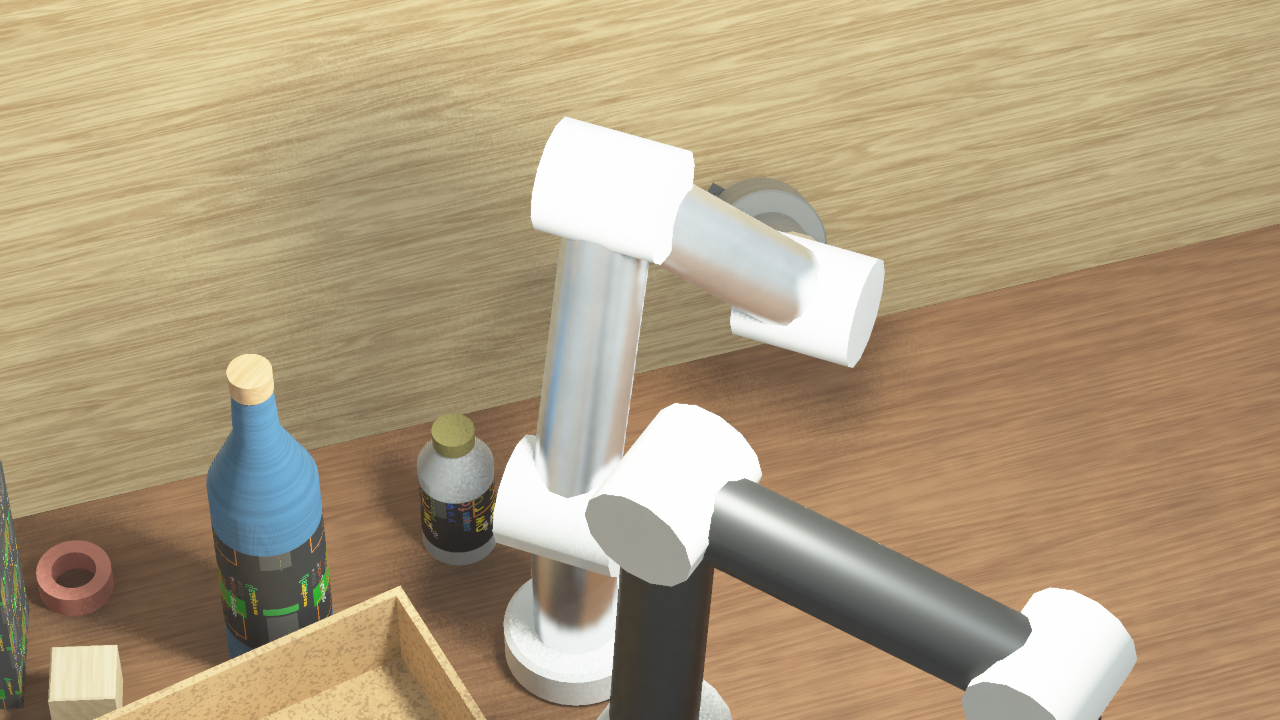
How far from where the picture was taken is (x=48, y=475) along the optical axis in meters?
3.75

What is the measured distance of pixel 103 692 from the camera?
3257 millimetres

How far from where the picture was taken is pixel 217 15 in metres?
3.42

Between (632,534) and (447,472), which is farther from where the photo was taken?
(447,472)

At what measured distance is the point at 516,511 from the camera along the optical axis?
3.18m

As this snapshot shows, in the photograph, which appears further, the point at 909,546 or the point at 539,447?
the point at 909,546

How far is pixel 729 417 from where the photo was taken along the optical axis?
346.4 centimetres

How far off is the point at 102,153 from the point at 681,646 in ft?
2.37

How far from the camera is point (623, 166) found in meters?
3.04

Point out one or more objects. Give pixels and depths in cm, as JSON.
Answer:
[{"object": "block", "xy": [84, 682], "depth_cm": 326.3}]

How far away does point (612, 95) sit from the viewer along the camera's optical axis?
3606mm

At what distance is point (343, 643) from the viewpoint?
10.760 feet

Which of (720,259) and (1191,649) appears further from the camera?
(1191,649)

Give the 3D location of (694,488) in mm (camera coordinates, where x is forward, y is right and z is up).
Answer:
(2891, 33, -79)

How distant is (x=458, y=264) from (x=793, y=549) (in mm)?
862

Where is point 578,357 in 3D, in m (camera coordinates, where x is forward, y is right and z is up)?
(3.113, -0.040, 0.002)

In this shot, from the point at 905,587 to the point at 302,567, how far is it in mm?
512

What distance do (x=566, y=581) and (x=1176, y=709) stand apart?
1.441 ft
